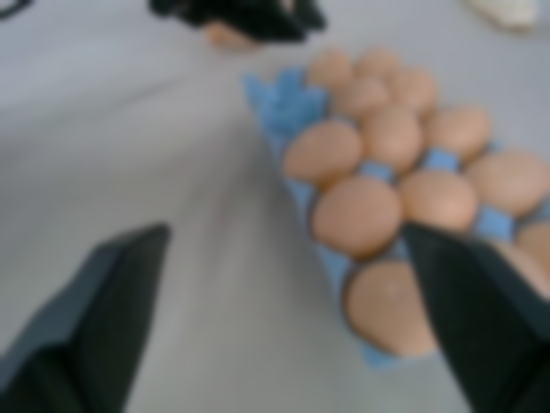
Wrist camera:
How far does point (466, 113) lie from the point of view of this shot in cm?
About 21.7 cm.
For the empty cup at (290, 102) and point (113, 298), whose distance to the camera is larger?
The empty cup at (290, 102).
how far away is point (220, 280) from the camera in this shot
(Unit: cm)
About 18.3 cm.
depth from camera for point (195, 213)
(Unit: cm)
About 21.4 cm.
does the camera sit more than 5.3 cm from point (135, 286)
Yep.
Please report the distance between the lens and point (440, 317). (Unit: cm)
About 8.1 cm.
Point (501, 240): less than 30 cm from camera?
Yep.
